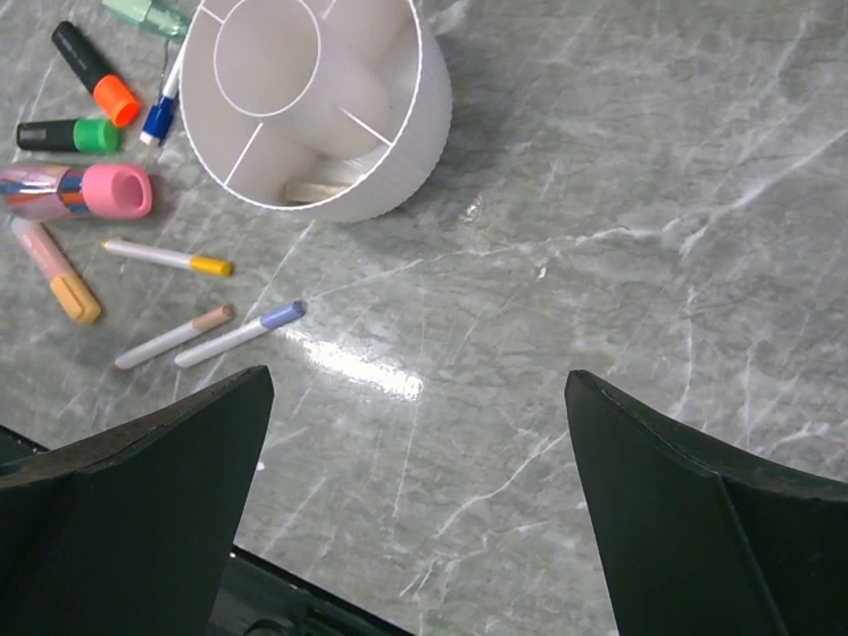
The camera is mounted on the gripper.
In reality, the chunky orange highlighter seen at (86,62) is 0.026 m wide.
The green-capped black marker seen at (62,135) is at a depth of 0.428 m.
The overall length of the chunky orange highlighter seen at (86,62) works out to 0.102 m.
